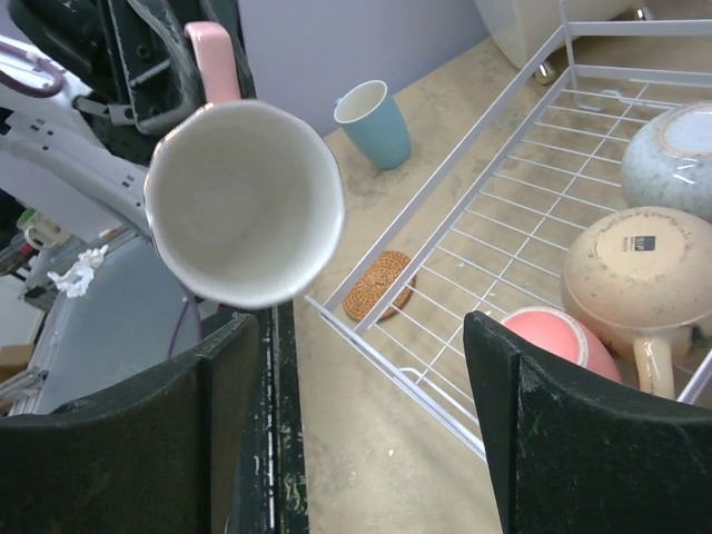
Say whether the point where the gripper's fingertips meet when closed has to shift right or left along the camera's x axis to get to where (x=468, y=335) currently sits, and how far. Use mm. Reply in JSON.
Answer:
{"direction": "right", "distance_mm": 35}

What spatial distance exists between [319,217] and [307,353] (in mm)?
361

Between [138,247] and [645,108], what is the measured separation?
3.020 ft

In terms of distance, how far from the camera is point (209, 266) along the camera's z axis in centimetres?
19.0

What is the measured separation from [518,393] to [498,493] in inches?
1.34

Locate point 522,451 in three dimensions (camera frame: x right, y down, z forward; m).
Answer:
(0.035, 0.039, 0.095)

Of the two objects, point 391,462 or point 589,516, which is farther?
point 391,462

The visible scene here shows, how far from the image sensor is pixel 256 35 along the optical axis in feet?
2.258

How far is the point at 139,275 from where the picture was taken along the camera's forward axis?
33.57 inches

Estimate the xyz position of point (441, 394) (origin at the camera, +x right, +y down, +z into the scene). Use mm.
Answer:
(73, 115, 413)

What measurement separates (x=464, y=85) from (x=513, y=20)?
170mm

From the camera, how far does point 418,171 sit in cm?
61.3

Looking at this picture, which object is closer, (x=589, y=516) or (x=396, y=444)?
(x=589, y=516)

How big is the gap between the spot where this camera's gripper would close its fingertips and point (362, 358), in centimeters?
34.7

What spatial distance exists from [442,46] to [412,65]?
0.058 m

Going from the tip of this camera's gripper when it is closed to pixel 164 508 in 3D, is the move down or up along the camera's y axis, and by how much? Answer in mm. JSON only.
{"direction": "down", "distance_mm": 28}

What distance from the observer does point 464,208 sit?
477 millimetres

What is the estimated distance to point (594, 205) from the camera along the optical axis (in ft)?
1.448

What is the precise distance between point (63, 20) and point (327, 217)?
9.23 inches

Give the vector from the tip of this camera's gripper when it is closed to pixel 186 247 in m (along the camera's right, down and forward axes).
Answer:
(-0.074, -0.027, 0.035)

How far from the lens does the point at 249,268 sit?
0.197 metres

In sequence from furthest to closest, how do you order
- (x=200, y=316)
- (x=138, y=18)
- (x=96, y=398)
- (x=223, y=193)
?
(x=200, y=316)
(x=138, y=18)
(x=223, y=193)
(x=96, y=398)

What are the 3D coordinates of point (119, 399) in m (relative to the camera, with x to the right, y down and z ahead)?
(-0.044, 0.023, 0.078)

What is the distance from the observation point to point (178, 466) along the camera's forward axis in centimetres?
8.5

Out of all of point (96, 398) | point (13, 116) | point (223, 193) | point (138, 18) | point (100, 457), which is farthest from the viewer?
point (13, 116)

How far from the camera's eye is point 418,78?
0.772 m

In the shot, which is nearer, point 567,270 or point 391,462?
point 567,270
